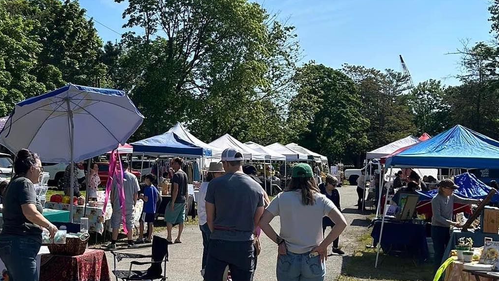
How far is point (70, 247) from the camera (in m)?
6.12
